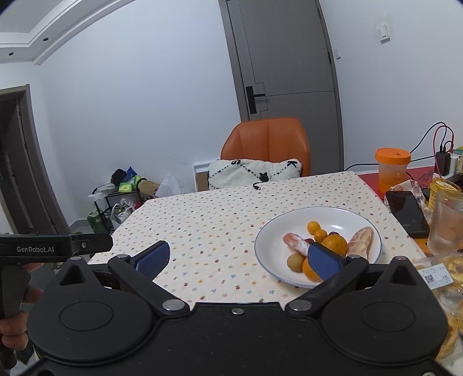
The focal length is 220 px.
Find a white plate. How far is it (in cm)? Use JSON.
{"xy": [272, 252], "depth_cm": 35.0}
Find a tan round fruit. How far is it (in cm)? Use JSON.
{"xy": [295, 261], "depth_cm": 30.5}
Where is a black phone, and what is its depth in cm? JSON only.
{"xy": [404, 206], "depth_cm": 37.0}
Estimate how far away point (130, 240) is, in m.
0.485
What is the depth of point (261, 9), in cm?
136.6
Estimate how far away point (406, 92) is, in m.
0.747
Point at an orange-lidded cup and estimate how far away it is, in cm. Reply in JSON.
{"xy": [393, 161], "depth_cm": 42.4}
